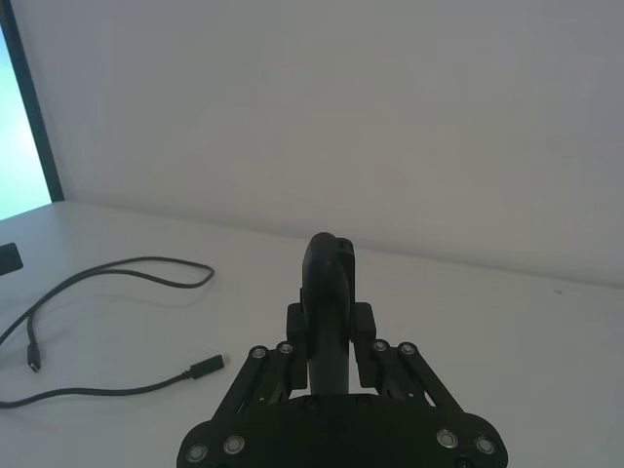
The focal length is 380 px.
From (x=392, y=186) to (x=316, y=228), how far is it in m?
0.148

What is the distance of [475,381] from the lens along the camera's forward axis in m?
0.359

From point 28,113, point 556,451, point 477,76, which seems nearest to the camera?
point 556,451

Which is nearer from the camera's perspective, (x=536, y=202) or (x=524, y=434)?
(x=524, y=434)

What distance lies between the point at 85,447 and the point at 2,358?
164mm

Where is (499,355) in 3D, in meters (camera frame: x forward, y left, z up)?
(0.390, -0.191, -0.125)

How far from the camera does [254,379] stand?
13.6cm

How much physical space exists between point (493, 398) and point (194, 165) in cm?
57.9

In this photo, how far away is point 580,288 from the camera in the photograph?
1.622 ft

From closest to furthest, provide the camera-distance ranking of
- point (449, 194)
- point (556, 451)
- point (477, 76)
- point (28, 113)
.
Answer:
1. point (556, 451)
2. point (477, 76)
3. point (449, 194)
4. point (28, 113)

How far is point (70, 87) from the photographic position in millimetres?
716

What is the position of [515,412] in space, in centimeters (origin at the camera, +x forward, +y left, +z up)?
(32.9, -17.5, -15.5)

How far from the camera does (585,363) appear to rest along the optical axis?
38.5cm

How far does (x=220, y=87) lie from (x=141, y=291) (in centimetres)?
33.4

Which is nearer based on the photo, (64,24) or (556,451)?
(556,451)

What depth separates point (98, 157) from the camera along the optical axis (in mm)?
761

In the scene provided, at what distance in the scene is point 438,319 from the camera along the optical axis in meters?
0.439

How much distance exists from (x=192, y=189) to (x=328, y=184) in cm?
26.8

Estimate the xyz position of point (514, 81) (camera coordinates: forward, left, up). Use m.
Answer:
(0.450, -0.238, 0.181)

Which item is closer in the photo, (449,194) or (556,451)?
(556,451)

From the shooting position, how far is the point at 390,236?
0.597 m

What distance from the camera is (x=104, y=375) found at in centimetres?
36.9

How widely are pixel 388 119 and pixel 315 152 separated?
0.124 metres
